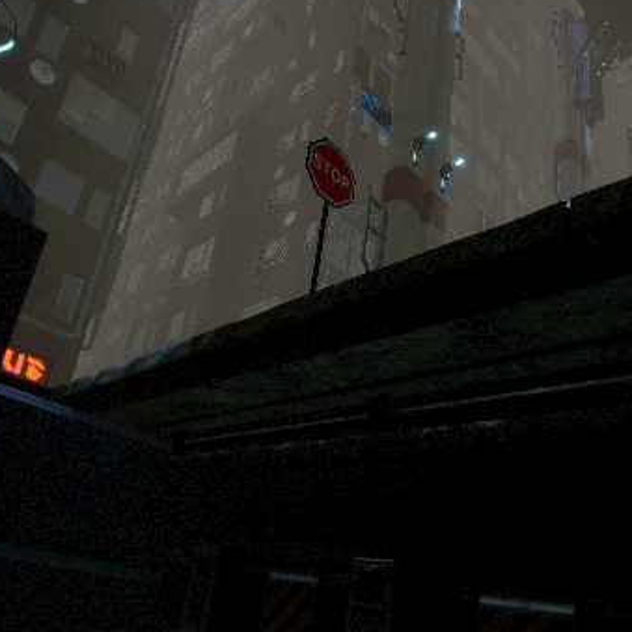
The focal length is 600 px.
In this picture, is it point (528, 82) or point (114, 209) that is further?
point (528, 82)

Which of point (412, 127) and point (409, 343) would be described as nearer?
point (409, 343)

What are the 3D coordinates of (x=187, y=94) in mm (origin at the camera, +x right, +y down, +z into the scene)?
(-8450, -14150, 39071)

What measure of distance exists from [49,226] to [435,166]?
35.9 ft

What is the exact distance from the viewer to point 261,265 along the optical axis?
24.4 metres

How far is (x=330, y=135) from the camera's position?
80.6 ft

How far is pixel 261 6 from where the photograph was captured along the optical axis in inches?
1429

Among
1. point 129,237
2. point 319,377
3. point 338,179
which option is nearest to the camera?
point 319,377

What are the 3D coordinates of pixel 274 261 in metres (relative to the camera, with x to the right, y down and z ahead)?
(-1.72, -2.08, 23.70)

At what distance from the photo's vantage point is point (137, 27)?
2012 cm

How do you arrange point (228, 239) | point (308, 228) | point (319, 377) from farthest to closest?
point (228, 239), point (308, 228), point (319, 377)

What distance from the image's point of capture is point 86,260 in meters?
16.7

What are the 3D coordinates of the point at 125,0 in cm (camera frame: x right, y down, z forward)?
(-633, -1027, 2003)

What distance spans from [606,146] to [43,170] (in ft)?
162

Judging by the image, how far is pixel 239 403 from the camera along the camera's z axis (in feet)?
12.9

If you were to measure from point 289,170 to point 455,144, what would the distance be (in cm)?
1320

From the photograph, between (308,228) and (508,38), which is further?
(508,38)

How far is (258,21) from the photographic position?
3593cm

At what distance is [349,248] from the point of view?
2297 centimetres

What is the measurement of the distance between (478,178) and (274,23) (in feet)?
48.2

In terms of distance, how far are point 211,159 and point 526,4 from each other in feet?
107

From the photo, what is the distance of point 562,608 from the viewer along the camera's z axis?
226 centimetres

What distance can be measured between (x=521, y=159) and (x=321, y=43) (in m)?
18.2
